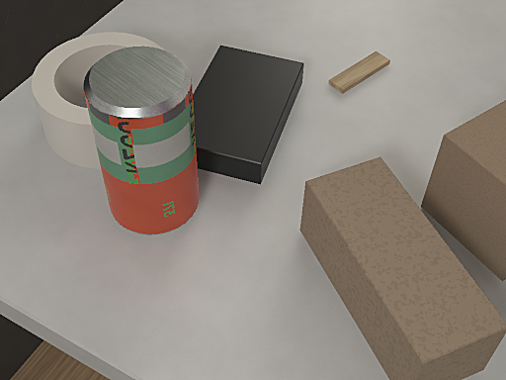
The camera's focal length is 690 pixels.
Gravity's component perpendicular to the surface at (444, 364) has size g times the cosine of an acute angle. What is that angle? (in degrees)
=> 90°
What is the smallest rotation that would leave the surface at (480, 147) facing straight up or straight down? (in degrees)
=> 0°
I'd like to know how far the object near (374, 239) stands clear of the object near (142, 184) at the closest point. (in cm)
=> 8 centimeters
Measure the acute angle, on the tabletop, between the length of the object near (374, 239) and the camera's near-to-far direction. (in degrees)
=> 25°
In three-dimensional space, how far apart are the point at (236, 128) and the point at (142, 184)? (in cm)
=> 11 centimeters
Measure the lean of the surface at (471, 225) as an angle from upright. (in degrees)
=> 0°
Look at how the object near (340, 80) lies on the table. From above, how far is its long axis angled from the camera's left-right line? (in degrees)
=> 42°
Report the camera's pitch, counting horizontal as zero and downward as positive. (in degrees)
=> 50°
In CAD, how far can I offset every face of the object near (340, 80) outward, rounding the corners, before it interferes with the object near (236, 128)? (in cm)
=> 2 centimeters
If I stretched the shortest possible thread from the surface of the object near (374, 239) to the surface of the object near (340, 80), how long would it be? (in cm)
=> 13 centimeters
